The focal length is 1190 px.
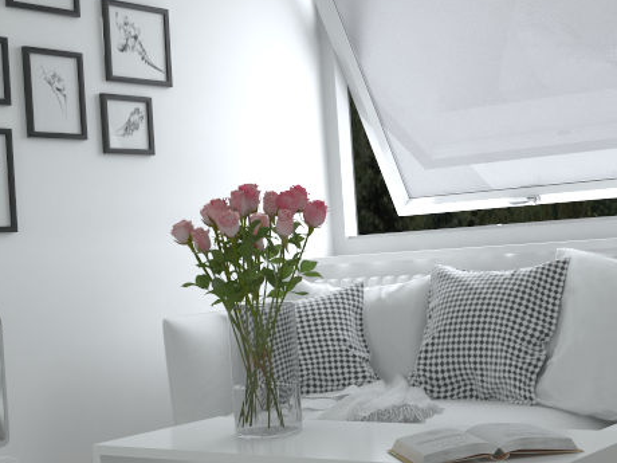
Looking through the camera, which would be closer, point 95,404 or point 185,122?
point 95,404

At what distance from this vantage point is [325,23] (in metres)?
4.72

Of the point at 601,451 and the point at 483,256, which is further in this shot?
the point at 483,256

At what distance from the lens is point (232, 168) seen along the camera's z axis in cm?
434

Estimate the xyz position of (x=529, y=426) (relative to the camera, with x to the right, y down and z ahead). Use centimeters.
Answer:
(46, 41, 247)

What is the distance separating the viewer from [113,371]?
3832 mm

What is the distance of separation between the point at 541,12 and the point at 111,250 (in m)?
1.73

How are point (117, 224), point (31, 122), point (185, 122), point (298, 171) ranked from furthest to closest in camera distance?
point (298, 171) > point (185, 122) > point (117, 224) > point (31, 122)

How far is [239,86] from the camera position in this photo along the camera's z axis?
441 centimetres

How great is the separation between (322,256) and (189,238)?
1924 mm

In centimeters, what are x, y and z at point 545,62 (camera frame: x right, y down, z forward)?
(87, -62, 434)

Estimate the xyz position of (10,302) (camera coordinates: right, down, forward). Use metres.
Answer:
(-0.88, 0.21, 3.54)

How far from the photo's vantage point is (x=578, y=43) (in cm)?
423

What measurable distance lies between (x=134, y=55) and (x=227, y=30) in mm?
498

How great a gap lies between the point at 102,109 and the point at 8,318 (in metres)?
0.76

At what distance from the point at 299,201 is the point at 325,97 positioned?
1993mm

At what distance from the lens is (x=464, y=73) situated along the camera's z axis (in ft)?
14.9

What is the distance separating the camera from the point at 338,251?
15.7ft

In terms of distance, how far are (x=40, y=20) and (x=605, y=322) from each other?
1925 millimetres

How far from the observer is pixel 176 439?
9.34 ft

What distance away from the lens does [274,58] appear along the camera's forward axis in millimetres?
4576

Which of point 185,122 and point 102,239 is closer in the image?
point 102,239

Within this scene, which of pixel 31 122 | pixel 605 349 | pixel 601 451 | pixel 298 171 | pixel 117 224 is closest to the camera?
pixel 601 451
